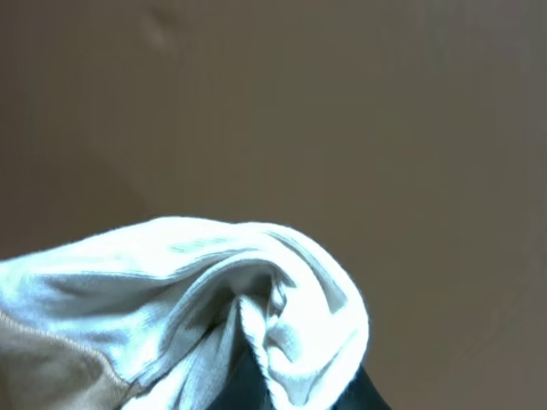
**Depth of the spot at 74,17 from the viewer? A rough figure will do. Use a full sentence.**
The camera is separated from the spot at 74,17 by 26cm.

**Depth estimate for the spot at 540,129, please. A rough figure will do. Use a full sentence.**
The spot at 540,129 appears at a camera distance of 20cm.

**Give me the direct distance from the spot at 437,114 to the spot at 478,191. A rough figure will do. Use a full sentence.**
Going straight from the spot at 437,114 to the spot at 478,191 covers 5cm.

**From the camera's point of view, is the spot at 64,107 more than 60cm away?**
no

